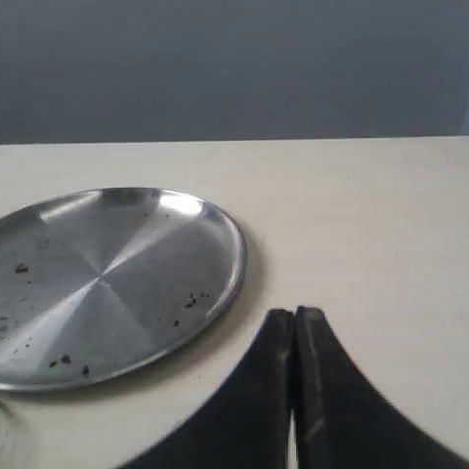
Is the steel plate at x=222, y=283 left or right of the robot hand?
Left.
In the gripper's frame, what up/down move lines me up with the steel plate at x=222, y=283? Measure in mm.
119 mm down.
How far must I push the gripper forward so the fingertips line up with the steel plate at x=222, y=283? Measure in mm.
About 251 mm.
